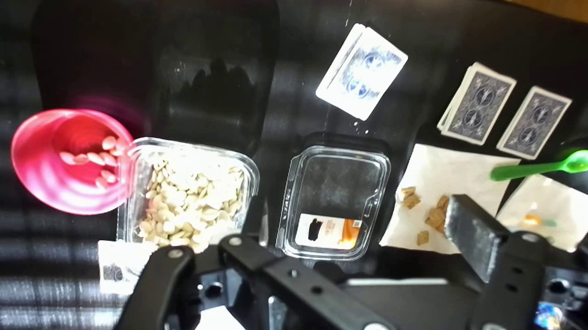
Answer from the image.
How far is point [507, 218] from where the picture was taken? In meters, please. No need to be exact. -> 0.51 m
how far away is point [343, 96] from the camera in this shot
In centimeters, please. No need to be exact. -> 41 cm
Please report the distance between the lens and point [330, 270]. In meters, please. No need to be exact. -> 0.51 m
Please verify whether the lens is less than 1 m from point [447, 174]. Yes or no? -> yes
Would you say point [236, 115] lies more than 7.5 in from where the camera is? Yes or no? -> yes
